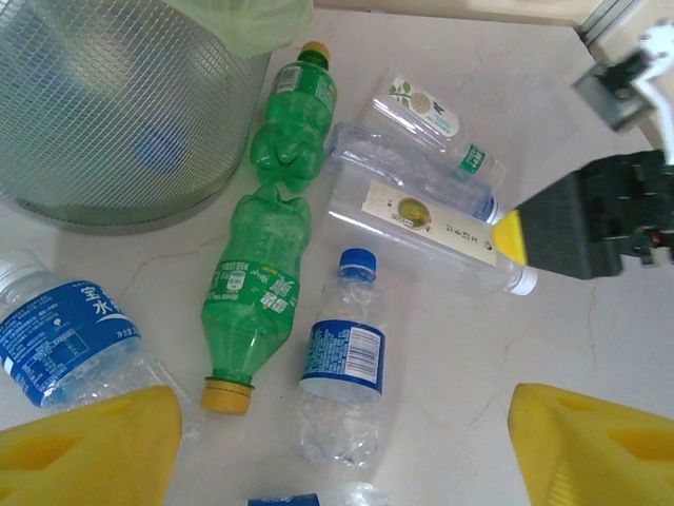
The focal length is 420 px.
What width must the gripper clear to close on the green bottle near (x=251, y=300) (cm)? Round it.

about 6cm

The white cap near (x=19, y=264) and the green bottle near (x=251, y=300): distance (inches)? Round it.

about 5in

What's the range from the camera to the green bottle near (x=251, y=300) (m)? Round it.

about 0.26m

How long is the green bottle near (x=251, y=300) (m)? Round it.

about 0.16m

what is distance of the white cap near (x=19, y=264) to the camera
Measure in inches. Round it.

about 10in

